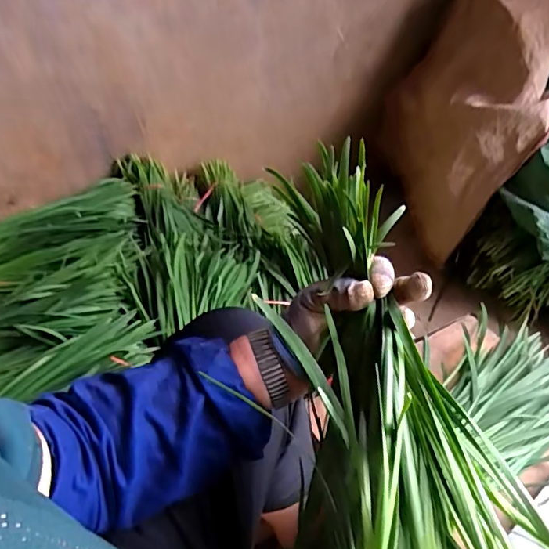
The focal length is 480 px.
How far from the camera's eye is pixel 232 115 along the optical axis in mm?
1386

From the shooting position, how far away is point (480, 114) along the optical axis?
3.513 feet

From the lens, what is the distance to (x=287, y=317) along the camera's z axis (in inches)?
16.31

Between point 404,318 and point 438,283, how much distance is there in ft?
3.04

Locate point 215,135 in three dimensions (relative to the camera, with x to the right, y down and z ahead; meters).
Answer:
(-0.145, -0.360, 1.381)

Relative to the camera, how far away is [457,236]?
1.18m

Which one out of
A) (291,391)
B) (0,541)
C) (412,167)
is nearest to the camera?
(0,541)

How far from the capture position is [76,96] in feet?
3.80

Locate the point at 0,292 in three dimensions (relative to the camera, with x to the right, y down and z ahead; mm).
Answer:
(-538, 45, 1035)

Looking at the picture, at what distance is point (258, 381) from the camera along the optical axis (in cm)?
41.7

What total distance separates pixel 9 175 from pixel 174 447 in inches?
41.44

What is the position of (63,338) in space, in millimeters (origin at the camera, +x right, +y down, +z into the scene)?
(-354, 116, 861)

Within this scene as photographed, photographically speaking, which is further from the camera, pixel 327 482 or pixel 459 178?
pixel 459 178

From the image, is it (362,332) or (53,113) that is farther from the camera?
(53,113)

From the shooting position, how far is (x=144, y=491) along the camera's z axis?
0.38 metres

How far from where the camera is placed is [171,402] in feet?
1.33

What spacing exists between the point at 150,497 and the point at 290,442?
206 mm

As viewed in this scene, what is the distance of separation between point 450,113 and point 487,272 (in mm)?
383

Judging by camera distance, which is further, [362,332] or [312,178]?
[312,178]

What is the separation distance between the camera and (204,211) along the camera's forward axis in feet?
4.05

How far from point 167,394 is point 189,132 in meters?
1.07

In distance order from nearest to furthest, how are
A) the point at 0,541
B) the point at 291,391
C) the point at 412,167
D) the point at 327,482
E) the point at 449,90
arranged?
the point at 0,541, the point at 327,482, the point at 291,391, the point at 449,90, the point at 412,167

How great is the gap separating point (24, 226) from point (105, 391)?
2.624 ft
